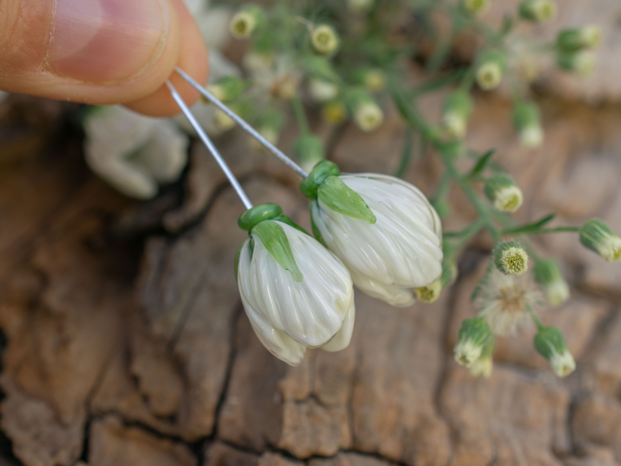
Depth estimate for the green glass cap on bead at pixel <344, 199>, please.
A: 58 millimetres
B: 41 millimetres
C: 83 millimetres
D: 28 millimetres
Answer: C
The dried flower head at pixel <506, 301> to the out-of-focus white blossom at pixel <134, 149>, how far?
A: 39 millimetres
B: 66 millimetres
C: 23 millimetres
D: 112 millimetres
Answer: B
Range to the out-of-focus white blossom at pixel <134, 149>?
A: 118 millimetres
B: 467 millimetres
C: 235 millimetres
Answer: A
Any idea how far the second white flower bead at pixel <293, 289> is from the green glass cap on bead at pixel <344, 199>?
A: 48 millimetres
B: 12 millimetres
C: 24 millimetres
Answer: B
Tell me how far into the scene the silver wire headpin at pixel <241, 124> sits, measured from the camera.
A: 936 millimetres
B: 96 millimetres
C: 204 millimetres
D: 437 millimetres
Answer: B
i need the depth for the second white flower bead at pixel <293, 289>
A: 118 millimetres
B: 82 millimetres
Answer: B
